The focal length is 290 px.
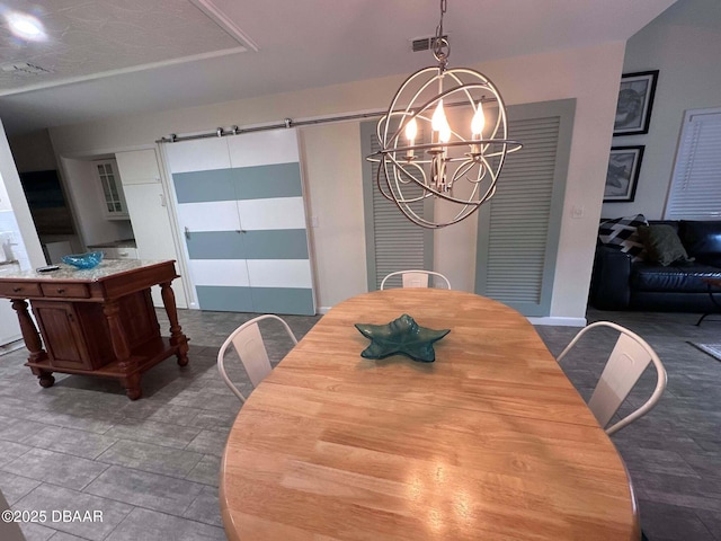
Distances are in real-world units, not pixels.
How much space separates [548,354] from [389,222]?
6.93 feet

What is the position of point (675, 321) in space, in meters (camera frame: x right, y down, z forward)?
(3.11, 0.51, 2.86)

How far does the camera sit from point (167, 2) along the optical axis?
5.28ft

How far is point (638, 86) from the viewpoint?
324 centimetres

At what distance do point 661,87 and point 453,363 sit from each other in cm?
435

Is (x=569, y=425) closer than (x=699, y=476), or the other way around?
(x=569, y=425)

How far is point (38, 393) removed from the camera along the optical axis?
2.21 m

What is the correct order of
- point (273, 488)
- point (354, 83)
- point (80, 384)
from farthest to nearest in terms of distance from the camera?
1. point (354, 83)
2. point (80, 384)
3. point (273, 488)

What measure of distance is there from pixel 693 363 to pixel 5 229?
6.30 meters

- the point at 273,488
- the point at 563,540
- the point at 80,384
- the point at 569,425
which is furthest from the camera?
the point at 80,384

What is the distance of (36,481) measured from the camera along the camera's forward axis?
1.48m

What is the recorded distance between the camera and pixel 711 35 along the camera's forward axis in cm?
300

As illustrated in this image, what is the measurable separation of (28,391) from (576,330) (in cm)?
468

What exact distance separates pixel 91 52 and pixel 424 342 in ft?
9.86

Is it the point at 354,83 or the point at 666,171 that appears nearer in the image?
the point at 354,83

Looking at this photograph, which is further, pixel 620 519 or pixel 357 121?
pixel 357 121

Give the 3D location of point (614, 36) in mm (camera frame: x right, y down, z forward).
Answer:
(1903, -1751, 2170)

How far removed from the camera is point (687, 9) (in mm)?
2982

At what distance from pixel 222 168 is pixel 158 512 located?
9.89 ft

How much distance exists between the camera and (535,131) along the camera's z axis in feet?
8.31

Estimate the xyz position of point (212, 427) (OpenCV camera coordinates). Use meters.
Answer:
(-0.92, 0.97, 1.79)

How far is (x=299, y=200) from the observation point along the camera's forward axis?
315 centimetres

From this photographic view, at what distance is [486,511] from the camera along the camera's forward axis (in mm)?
587
